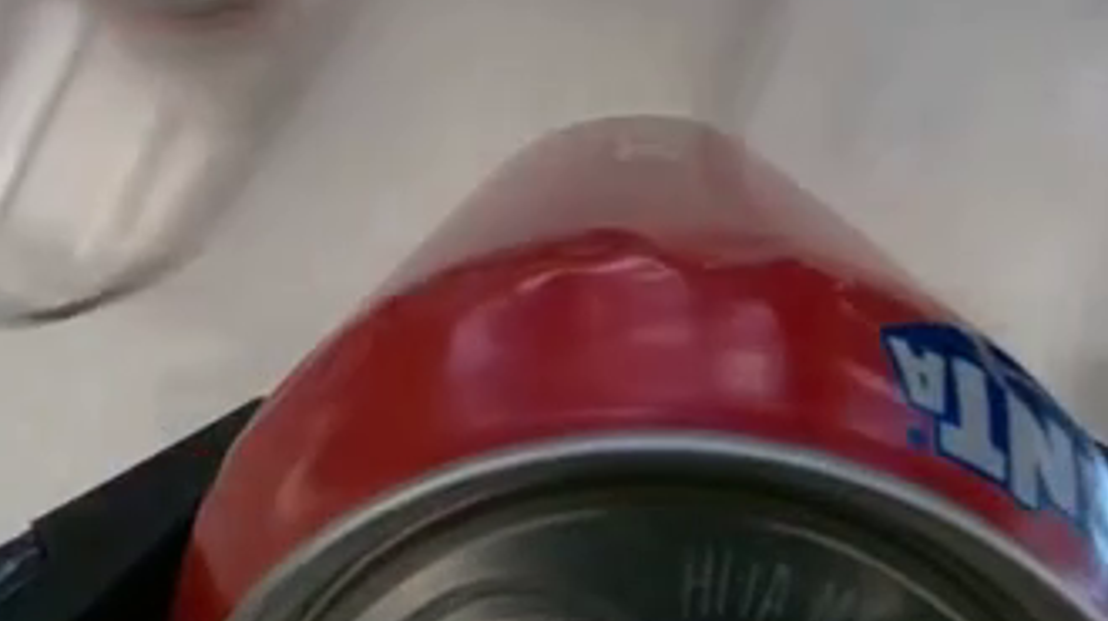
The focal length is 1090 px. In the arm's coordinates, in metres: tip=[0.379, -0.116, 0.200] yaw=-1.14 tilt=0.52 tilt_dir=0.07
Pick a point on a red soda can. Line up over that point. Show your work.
Red soda can: pixel (696, 488)
Where the gripper would land: (587, 456)
Gap right in the picture ~ -0.008 m (measured parallel to the ground, though from here the point appears right of the landing spot)
Gap up in the picture ~ -0.001 m
Picture right, in the arm's axes = (cos(yaw), sin(yaw)) = (cos(-1.14), sin(-1.14)) = (0.418, -0.909)
Picture up, in the arm's axes = (-sin(yaw), cos(yaw)) = (0.909, 0.418)
Move = gap right * picture right + gap up * picture up = -0.008 * (0.418, -0.909) + (-0.001) * (0.909, 0.418) = (-0.004, 0.007) m
Target = tip + move = (0.379, -0.116) + (-0.004, 0.007) = (0.375, -0.109) m
Distance to move = sqrt((-0.004)**2 + 0.007**2) = 0.008 m
Lined up already (within 0.02 m)? 0.008 < 0.02, so yes
